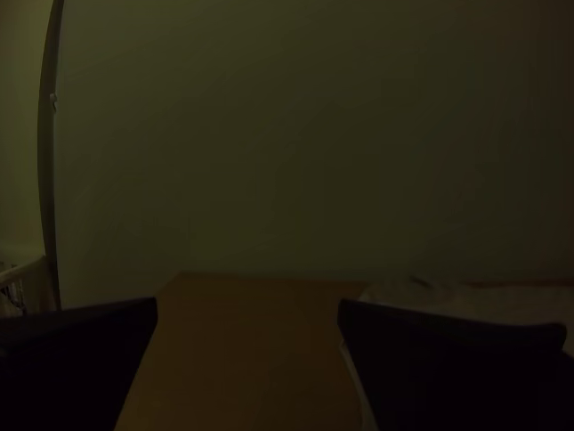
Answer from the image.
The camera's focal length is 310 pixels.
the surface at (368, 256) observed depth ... 59.5 cm.
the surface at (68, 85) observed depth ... 55.5 cm.
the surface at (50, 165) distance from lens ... 62.6 cm.
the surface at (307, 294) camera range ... 50.9 cm.
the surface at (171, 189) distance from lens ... 58.5 cm.
